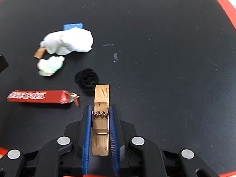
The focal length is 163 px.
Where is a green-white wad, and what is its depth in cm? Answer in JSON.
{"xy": [50, 65], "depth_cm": 21.5}
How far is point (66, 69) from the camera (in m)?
0.23
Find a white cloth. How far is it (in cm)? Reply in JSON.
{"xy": [70, 42], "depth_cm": 20.9}
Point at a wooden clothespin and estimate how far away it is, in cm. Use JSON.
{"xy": [101, 118], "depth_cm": 11.9}
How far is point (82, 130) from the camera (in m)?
0.09
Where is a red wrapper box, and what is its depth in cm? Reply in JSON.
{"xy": [39, 96], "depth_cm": 18.7}
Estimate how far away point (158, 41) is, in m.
0.24
